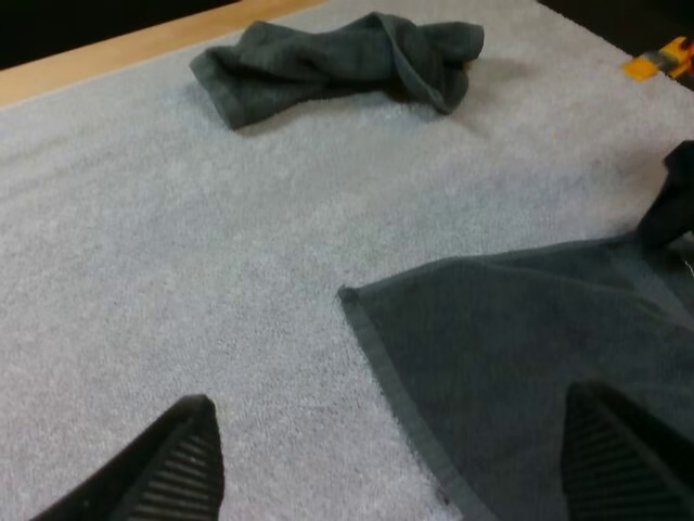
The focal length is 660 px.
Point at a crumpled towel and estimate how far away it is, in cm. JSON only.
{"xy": [337, 60], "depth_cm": 58.0}
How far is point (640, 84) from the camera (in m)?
0.663
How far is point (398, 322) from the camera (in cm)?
44.1
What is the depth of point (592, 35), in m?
0.721
